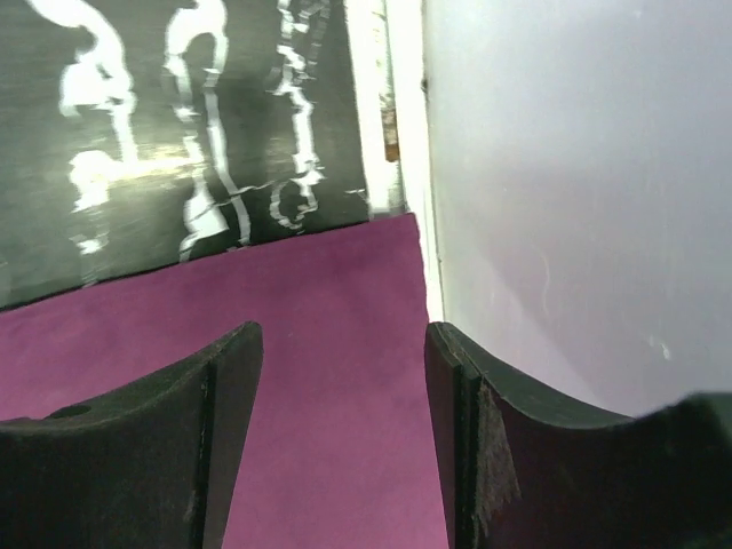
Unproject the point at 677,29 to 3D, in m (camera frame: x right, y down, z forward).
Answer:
(0.081, -0.065, 0.116)

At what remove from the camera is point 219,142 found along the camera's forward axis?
0.18 meters

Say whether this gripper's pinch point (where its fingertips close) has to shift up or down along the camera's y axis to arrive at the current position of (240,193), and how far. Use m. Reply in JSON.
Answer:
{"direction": "up", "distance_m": 0.052}

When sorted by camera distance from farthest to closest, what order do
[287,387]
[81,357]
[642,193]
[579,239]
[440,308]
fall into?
[440,308], [287,387], [81,357], [579,239], [642,193]

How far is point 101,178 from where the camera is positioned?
0.566ft

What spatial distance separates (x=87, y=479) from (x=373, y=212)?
169mm

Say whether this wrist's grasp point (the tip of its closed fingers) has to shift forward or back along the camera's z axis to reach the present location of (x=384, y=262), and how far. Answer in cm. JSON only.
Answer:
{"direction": "forward", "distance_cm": 6.8}

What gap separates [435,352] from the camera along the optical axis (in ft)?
0.43

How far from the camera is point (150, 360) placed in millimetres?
196

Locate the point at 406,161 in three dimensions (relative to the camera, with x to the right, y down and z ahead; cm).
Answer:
(2.0, -5.9, 22.6)

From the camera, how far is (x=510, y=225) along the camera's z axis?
19.5cm

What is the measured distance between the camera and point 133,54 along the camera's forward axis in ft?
0.54

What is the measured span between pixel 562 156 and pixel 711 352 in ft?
0.26

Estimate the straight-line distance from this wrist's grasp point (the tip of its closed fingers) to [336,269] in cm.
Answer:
6.3

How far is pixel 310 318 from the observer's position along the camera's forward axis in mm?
211

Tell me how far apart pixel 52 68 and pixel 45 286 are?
0.269 feet

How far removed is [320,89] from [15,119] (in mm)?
112

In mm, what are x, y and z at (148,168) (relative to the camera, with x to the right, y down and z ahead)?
(-86, -43, 176)

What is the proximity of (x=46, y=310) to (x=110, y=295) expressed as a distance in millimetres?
24

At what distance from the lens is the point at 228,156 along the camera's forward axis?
0.18 metres

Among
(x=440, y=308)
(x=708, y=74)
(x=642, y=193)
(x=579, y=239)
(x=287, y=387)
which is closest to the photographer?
(x=708, y=74)

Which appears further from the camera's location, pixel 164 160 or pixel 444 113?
pixel 444 113

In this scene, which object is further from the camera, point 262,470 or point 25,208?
point 262,470

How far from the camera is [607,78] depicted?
0.451ft

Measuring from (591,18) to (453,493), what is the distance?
146 millimetres

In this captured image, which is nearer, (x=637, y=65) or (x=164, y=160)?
(x=637, y=65)

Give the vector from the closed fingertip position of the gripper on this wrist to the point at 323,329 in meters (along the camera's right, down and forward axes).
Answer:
(-0.013, 0.008, 0.065)
